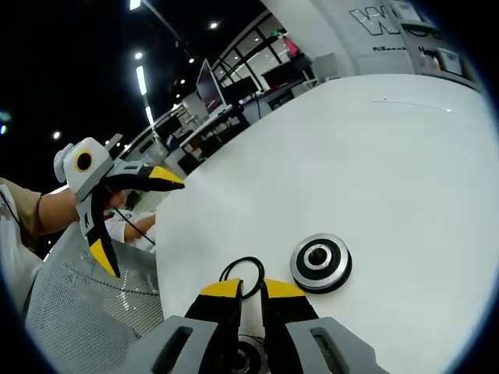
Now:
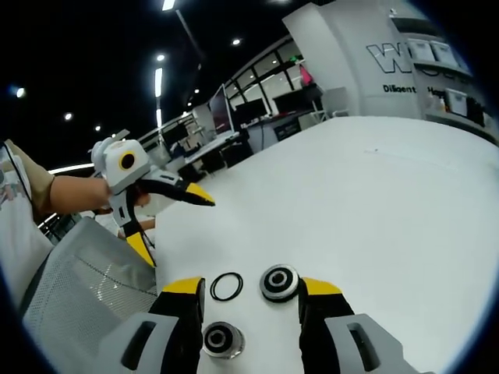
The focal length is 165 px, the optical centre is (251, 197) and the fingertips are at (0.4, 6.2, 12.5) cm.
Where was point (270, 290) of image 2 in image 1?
[308, 276]
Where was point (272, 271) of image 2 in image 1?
[307, 246]
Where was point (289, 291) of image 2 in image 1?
[338, 274]
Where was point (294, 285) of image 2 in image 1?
[344, 264]
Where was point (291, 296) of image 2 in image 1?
[340, 281]
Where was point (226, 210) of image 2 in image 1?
[224, 189]
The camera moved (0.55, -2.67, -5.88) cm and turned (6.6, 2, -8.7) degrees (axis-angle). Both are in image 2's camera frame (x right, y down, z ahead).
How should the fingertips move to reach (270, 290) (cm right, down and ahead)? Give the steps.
In image 1: (308, 276)
Lens distortion: too large to triangulate
Estimated depth ≈ 14.7 cm
Right of the camera ≈ 1.9 cm
Down from the camera ≈ 9.4 cm
From the fingertips = (right, down, depth) - fingertips = (1.9, 9.4, 14.7) - (0.4, 6.2, 12.5) = (1.5, 3.2, 2.2) cm
Between the fingers? no
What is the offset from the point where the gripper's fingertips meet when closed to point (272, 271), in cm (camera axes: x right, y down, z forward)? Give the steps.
In image 1: (307, 246)
Lens distortion: small
With the camera's turn undone = (307, 246) rotated by (-6.6, -2, 8.7) degrees = (293, 275)
Parallax in x = 293 - 272 = 21 px
Pixels from centre = 293 - 251 = 42 px
Depth = (focal length * move right - pixels from centre * move ahead) / parallax = (165 * 0.55 - 42 * (-5.88)) / 21 = (90.75 - (-246.96)) / 21 = 337.71 / 21 = 16.1 cm
Right of the camera ≈ 2.2 cm
Down from the camera ≈ 7.9 cm
From the fingertips = (right, down, depth) - fingertips = (2.2, 7.9, 16.1) - (0.4, 6.2, 12.5) = (1.8, 1.7, 3.6) cm
Between the fingers? no
